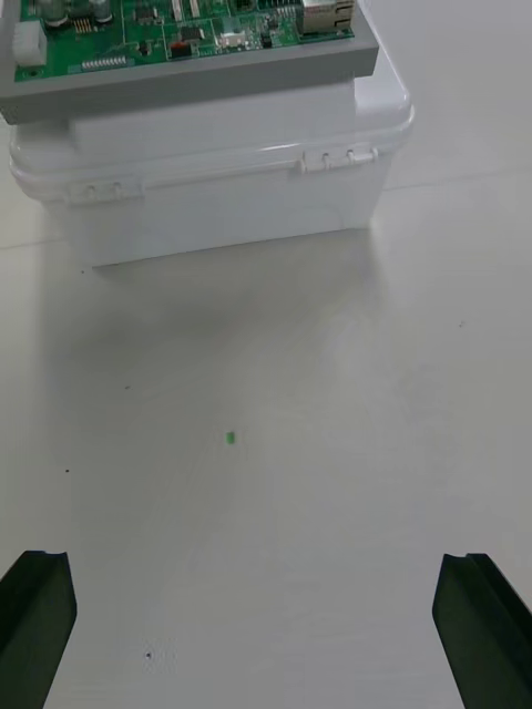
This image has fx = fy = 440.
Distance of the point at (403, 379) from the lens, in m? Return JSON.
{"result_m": 0.315}

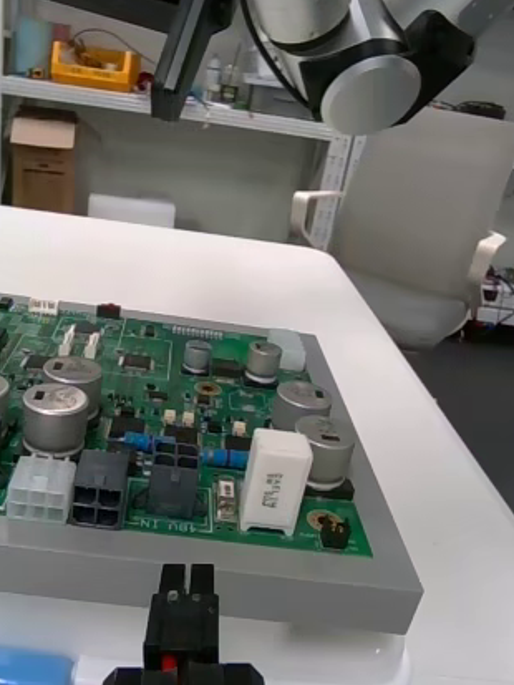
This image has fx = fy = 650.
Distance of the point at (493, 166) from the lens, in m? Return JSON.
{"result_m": 1.876}

